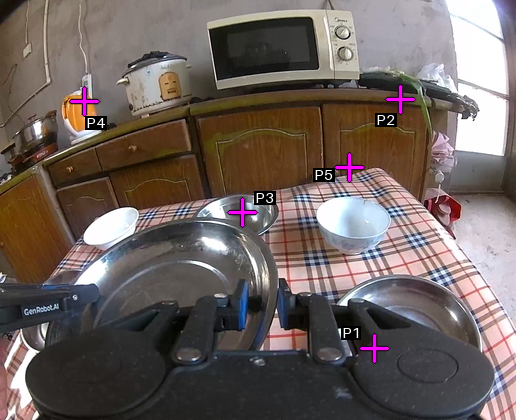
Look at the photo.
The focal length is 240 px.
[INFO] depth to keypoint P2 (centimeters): 55
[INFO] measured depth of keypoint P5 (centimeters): 70
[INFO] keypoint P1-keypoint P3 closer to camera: keypoint P1
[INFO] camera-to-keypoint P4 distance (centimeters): 74
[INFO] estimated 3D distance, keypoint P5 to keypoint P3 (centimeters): 40
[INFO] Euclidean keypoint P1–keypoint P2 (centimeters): 76
